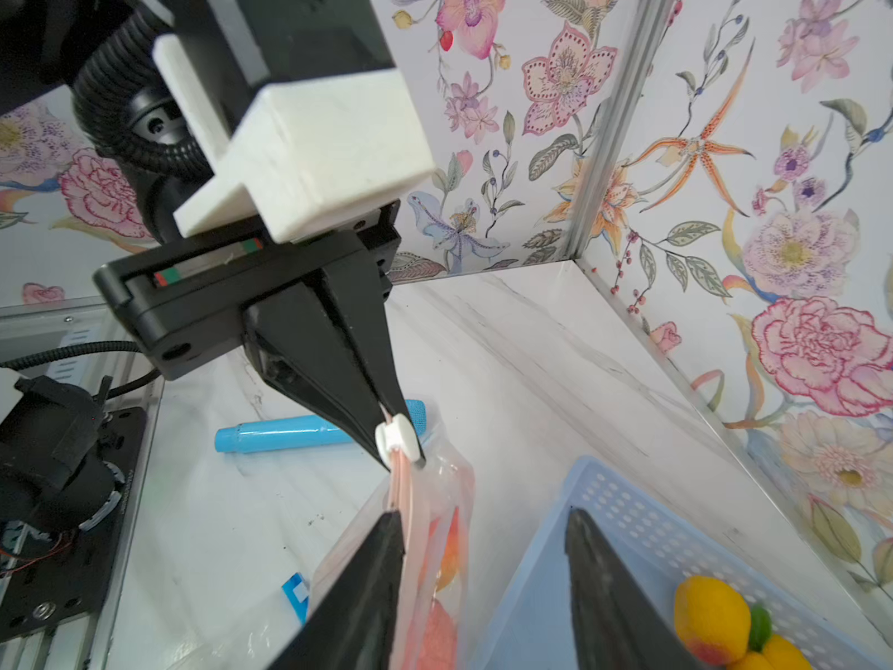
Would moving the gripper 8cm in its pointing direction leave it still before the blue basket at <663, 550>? yes
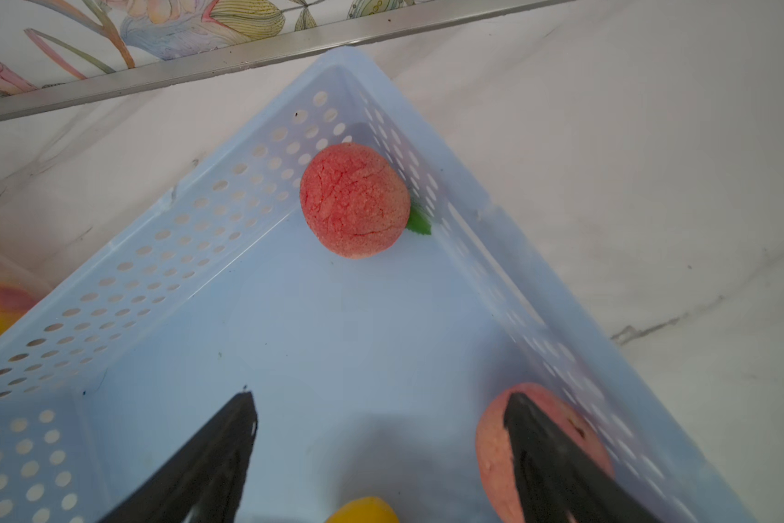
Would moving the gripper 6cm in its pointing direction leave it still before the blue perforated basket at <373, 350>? yes
